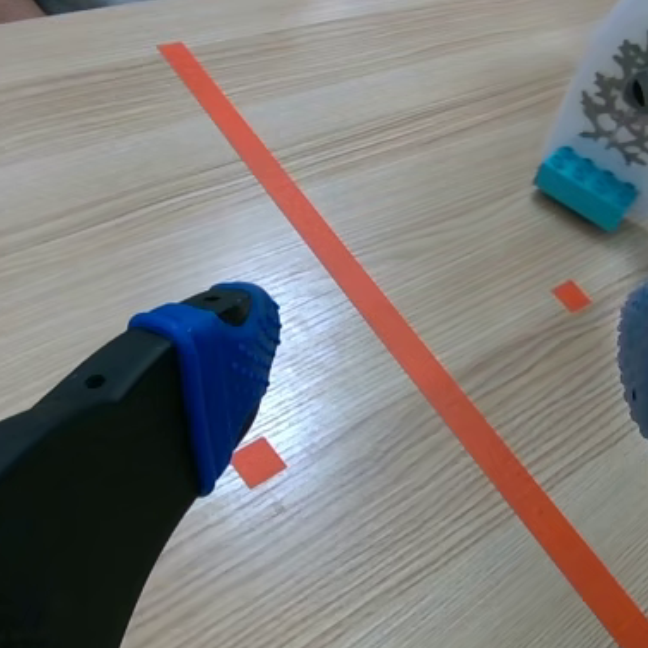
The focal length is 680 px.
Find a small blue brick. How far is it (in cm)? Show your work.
Location: (568, 177)
Edge pixels: (544, 163), (626, 212)
Size in the image = √((626 − 544)² + (212 − 163)²) = 96 px
Real size ≈ 6.3 cm
Distance = focal length × real size / size in the image = 680 × 6.3 / 96 = 44.6 cm
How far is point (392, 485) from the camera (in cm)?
32.3
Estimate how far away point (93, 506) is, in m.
0.08
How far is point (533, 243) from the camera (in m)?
0.45
